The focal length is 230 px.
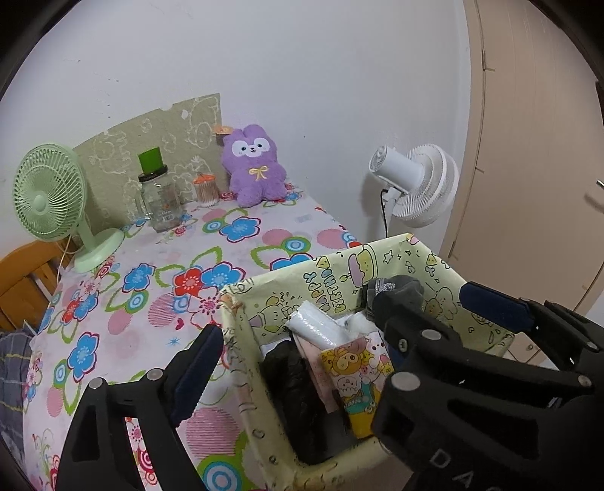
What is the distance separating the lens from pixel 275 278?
7.31 inches

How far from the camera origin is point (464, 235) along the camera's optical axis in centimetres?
100.2

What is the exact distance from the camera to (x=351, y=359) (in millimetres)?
154

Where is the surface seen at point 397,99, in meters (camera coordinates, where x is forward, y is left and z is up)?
(0.622, -0.329, 0.582)

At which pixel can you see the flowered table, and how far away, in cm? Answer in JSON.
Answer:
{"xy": [233, 227], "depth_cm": 44.5}

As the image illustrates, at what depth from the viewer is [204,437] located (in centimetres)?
16.0

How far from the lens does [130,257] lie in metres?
0.395

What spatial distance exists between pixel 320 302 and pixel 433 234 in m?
1.146

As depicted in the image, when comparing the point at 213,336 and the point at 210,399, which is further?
the point at 210,399

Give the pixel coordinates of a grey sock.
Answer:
(396, 291)

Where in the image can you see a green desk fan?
[48,192]

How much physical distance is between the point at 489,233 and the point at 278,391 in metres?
1.148

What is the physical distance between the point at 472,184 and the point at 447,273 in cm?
102.7

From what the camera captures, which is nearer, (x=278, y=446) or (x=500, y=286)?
(x=278, y=446)

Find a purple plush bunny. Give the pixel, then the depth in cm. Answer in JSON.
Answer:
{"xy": [253, 170], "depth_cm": 48.5}

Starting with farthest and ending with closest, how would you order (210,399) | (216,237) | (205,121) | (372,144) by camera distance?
(372,144) → (205,121) → (216,237) → (210,399)

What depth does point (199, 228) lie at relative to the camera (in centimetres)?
45.2

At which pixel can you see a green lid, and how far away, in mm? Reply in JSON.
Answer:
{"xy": [151, 161], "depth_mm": 374}

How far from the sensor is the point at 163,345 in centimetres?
24.1

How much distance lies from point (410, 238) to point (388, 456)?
198 millimetres

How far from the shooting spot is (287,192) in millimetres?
560

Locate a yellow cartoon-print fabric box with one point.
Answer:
(241, 332)

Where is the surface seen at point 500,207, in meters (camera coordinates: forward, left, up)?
(0.737, -0.870, 0.254)
